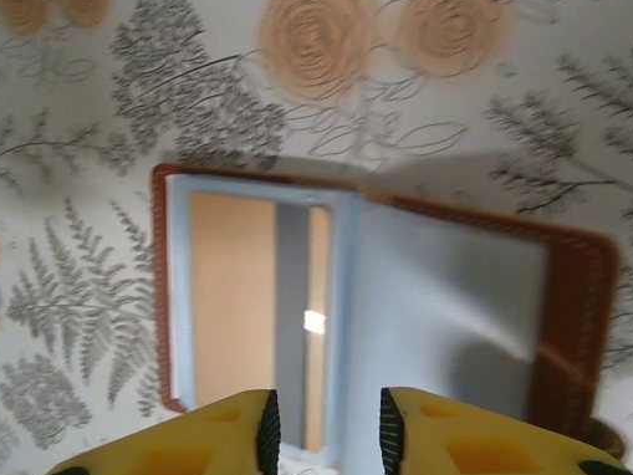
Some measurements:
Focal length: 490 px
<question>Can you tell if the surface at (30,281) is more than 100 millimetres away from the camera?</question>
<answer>yes</answer>
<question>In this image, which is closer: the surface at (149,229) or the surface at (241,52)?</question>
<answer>surface at (241,52)</answer>
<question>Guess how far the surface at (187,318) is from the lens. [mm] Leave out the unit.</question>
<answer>184</answer>
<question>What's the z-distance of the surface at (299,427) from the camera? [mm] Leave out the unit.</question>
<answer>168</answer>
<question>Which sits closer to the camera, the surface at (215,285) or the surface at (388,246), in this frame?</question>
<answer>surface at (388,246)</answer>
